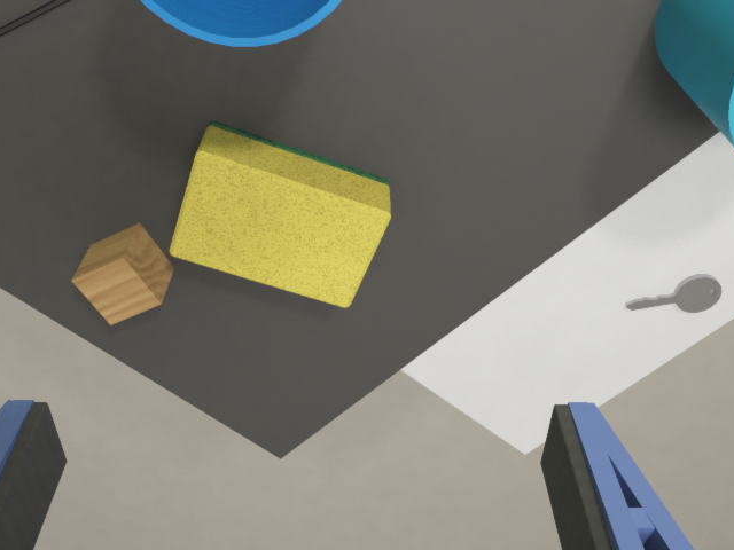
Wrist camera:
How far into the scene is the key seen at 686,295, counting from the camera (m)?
0.462 meters

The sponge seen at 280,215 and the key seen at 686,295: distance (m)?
0.252 meters

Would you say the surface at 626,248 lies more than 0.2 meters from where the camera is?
yes

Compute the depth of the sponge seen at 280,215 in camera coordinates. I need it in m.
0.388 meters

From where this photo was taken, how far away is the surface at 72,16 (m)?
0.367 meters

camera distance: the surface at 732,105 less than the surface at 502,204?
yes

